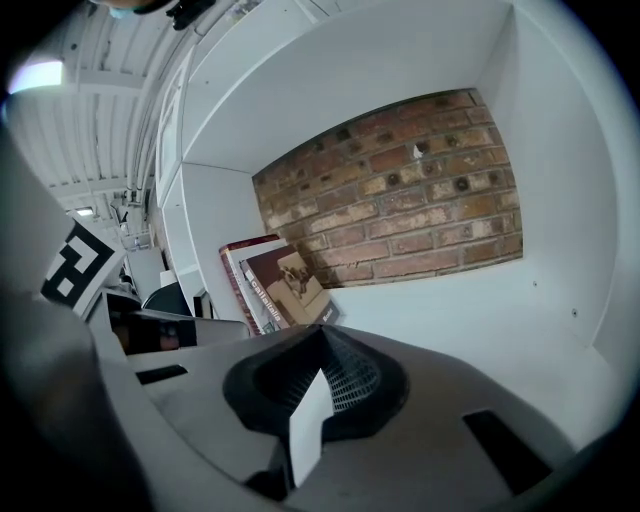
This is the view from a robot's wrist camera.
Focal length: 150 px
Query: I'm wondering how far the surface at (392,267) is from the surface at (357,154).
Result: about 33.7 cm
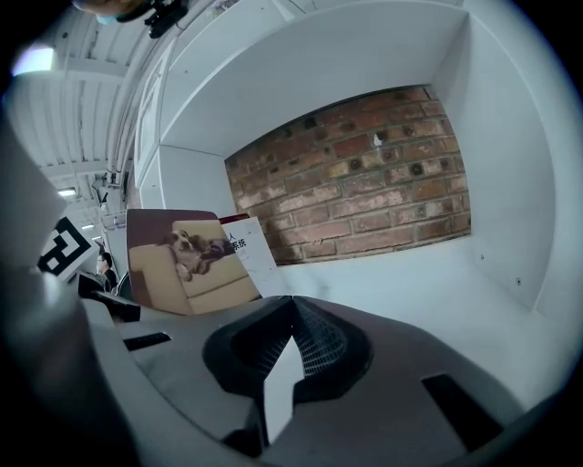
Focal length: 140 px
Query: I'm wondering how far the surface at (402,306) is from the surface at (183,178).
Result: about 66.0 cm
